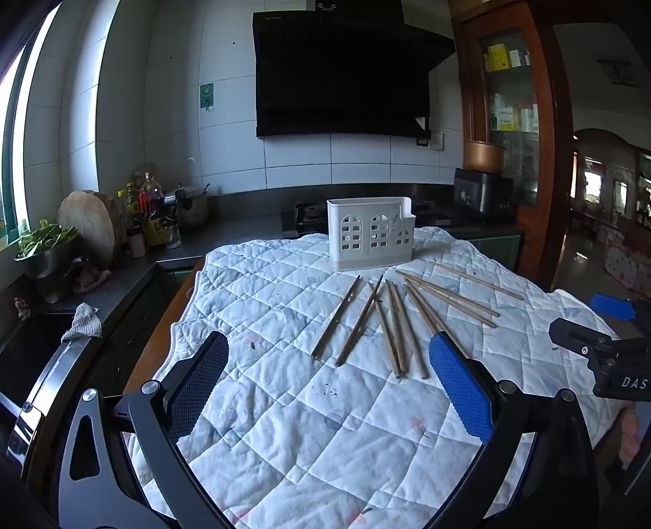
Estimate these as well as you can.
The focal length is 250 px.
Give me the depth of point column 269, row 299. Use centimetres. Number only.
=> 43.9
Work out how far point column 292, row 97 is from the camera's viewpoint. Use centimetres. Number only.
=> 95.3
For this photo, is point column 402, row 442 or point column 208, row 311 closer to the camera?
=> point column 402, row 442
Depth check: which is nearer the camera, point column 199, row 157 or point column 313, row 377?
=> point column 313, row 377
